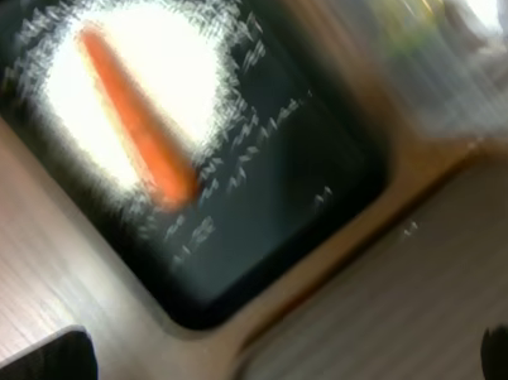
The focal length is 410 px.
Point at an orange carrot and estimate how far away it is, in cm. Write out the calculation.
Location: (133, 121)
Edge pixels: (104, 39), (183, 205)
Span in the image = √((183 - 104)² + (205 - 39)²) = 184 px
Actual span ≈ 12.5 cm
Distance = focal length · actual span / span in the image = 410 · 12.5 / 184 = 27.9 cm
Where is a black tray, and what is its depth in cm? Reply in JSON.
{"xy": [296, 167], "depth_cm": 30.9}
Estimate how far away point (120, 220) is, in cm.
29.1
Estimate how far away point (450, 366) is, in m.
0.33
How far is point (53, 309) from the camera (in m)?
0.29
